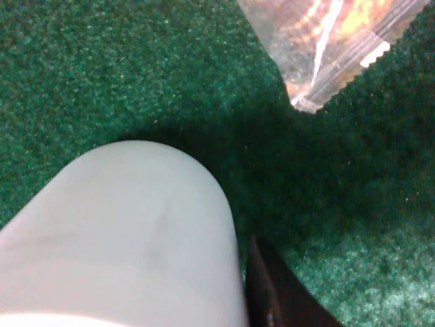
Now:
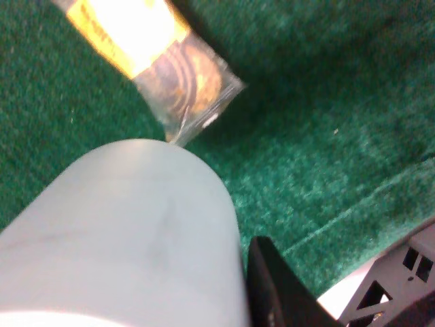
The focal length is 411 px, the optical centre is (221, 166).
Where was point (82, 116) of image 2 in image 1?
[139, 68]
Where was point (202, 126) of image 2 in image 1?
[362, 63]
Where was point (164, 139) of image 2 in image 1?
[276, 107]
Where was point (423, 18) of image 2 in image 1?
out of view
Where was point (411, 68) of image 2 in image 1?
out of view
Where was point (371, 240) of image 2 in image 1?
out of view
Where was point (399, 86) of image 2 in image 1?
out of view
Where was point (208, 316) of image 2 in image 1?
on the gripper
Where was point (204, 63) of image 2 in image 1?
out of view
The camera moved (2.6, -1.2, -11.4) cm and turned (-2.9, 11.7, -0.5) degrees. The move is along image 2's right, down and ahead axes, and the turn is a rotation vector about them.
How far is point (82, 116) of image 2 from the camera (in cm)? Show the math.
Match in image 1: (139, 68)
Lens distortion: small
With the camera's turn undone = (139, 68) rotated by (2.9, -11.7, 0.5) degrees = (46, 37)
Shift in y = 37 - 116 = -79 px
Pixels from centre = 37 - 166 = -129 px
Depth = (focal length × move down - pixels from centre × move ahead) / shift = (411 × (-1.2) - (-129) × (-11.4)) / (-79) = (-493.2 - 1470.6) / (-79) = -1963.8 / (-79) = 24.9 cm
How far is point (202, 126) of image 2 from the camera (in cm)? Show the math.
Match in image 1: (362, 63)
Lens distortion: small
With the camera's turn undone = (362, 63) rotated by (2.9, -11.7, 0.5) degrees = (275, 47)
Shift in y = 47 - 126 = -79 px
Pixels from centre = 47 - 166 = -119 px
Depth = (focal length × move down - pixels from centre × move ahead) / shift = (411 × (-1.2) - (-119) × (-11.4)) / (-79) = (-493.2 - 1356.6) / (-79) = -1849.8 / (-79) = 23.4 cm
